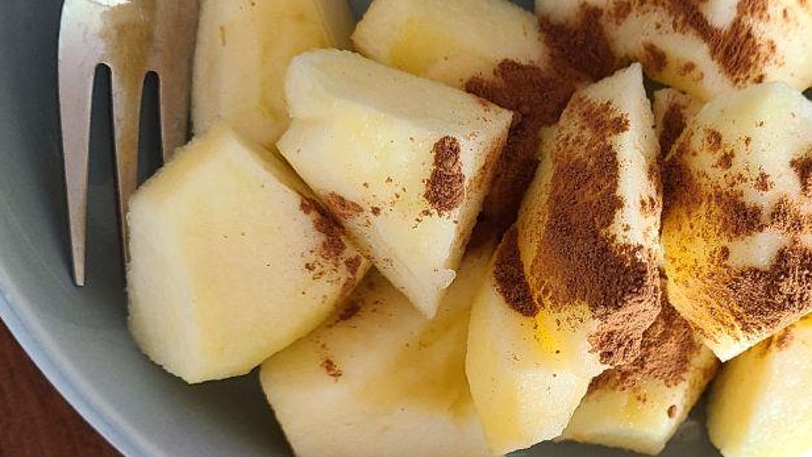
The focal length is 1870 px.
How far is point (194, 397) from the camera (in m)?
0.30
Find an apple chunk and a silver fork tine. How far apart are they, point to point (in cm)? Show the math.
Apple chunk: pixel (571, 269), depth ≈ 29.0 cm
Silver fork tine: pixel (75, 134), depth ≈ 29.8 cm
Difference across the image ≈ 8.2 cm
Depth difference = 29.8 - 29.0 = 0.8 cm
Distance = √(difference across the image² + depth difference²) = √(8.2² + 0.8²) = 8.2 cm
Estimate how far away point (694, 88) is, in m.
0.32
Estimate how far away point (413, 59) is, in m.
0.31
